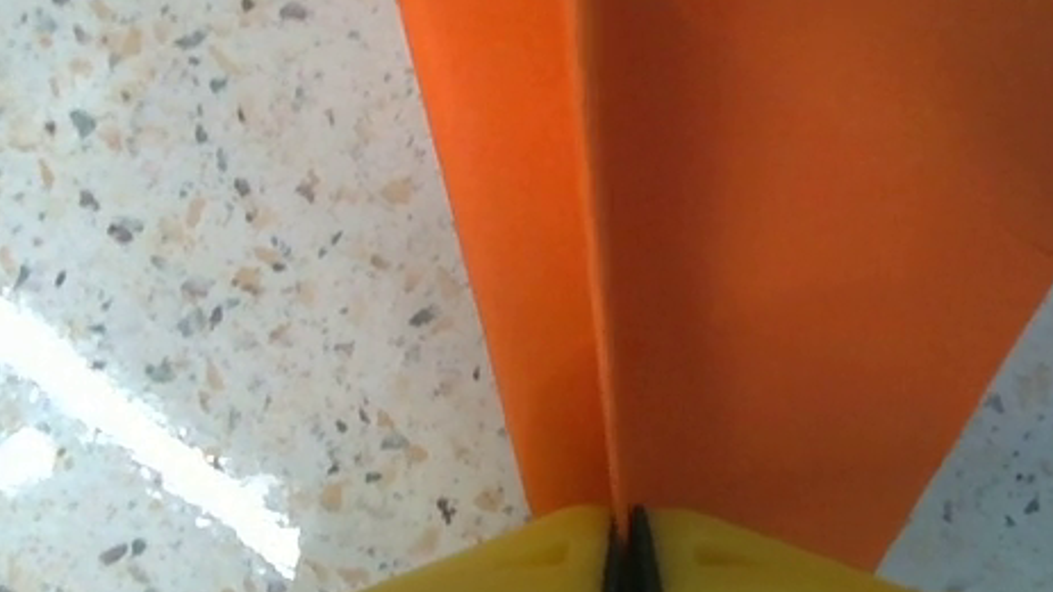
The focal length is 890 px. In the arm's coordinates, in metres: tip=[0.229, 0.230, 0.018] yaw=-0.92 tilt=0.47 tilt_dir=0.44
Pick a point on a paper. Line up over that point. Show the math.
Paper: pixel (844, 121)
Going straight down, the gripper lands at: (620, 518)
Error right in the picture ≈ 0.026 m
Error up in the picture ≈ 0.046 m
Picture right, in the arm's axes = (cos(yaw), sin(yaw)) = (cos(-0.92), sin(-0.92)) = (0.606, -0.796)
Picture up, in the arm's axes = (-sin(yaw), cos(yaw)) = (0.796, 0.606)
Move = error right × picture right + error up × picture up = 0.026 × (0.606, -0.796) + 0.046 × (0.796, 0.606) = (0.052, 0.007) m
Target = tip + move = (0.229, 0.230) + (0.052, 0.007) = (0.281, 0.237) m
Distance to move = √(0.052² + 0.007²) = 0.052 m
Lined up before moving (within 0.02 m)? 0.052 ≥ 0.02, so no
